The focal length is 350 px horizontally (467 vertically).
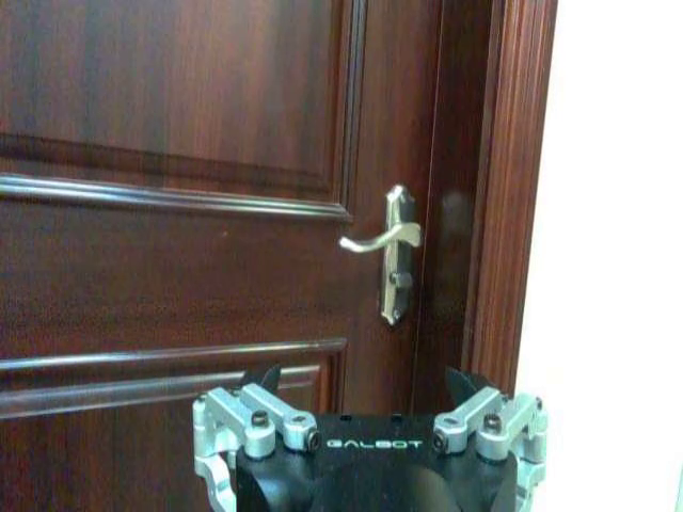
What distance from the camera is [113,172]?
36.3cm

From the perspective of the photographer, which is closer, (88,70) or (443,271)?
(88,70)

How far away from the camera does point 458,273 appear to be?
446mm

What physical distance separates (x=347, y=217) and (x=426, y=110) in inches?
6.37

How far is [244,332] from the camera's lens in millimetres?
432

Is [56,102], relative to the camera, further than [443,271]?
No

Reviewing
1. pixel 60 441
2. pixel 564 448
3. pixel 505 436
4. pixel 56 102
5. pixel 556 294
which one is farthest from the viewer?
pixel 564 448

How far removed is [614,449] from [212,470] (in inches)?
27.03

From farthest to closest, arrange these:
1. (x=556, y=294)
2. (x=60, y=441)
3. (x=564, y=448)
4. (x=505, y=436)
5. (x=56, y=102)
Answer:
(x=564, y=448), (x=556, y=294), (x=60, y=441), (x=56, y=102), (x=505, y=436)

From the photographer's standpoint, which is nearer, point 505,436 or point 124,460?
point 505,436

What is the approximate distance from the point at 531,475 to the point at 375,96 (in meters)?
0.40

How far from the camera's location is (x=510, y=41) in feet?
1.30

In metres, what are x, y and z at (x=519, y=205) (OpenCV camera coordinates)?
(0.206, -0.050, 0.415)

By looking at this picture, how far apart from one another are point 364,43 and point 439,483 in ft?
1.41

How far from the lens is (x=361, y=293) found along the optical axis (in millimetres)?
483

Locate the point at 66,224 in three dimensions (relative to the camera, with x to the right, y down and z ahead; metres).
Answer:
(-0.289, -0.028, 0.352)

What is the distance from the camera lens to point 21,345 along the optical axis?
35.0 cm

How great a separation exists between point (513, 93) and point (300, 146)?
0.26 metres

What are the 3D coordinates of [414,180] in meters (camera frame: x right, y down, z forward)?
(0.095, -0.085, 0.492)

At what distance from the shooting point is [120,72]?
0.36m

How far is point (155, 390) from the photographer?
402mm

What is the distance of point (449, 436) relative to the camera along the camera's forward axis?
123 mm

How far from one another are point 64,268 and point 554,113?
589mm
